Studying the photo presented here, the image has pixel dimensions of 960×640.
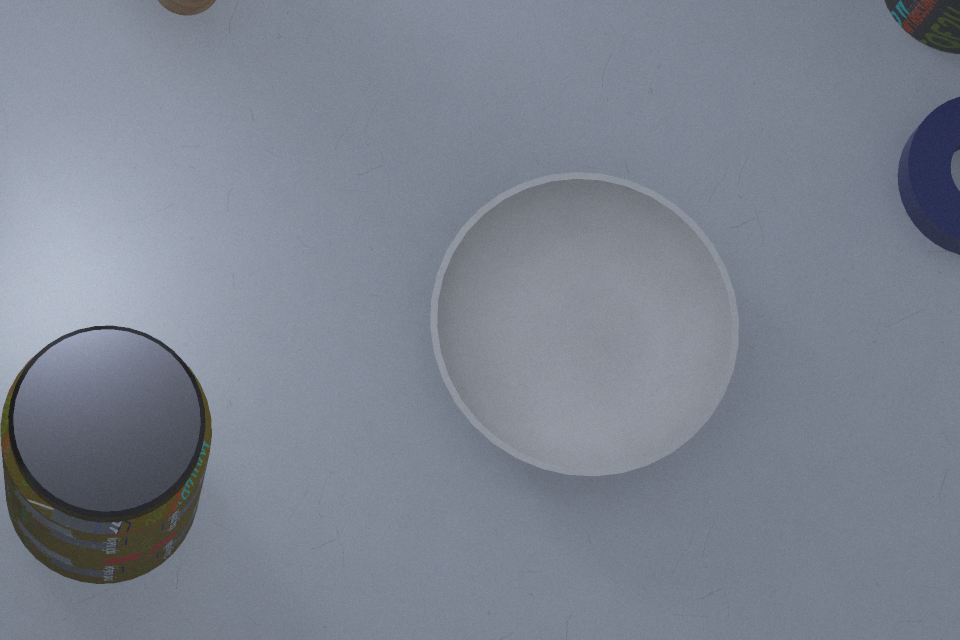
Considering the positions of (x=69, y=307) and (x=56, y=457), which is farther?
(x=69, y=307)

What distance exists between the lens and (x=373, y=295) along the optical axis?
142.9cm

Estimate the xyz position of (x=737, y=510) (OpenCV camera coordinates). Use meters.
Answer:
(0.112, 0.083, 1.427)

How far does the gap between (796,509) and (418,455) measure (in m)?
0.167

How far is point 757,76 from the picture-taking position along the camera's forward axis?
147.5 cm

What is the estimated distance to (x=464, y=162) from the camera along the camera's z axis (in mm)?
1448

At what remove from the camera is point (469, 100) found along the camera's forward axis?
1.455 metres

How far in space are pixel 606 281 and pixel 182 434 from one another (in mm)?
259

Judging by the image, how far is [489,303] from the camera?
4.686ft

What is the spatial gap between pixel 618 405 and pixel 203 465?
0.754 feet

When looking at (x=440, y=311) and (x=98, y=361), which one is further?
(x=440, y=311)

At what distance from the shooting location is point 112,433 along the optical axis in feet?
4.100

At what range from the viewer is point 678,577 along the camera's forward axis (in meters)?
1.416

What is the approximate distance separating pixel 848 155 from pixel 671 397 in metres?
0.144

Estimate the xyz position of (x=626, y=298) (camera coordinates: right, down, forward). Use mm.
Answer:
(64, -9, 1439)

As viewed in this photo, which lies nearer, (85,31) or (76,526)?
(76,526)

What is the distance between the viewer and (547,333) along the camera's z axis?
4.693ft

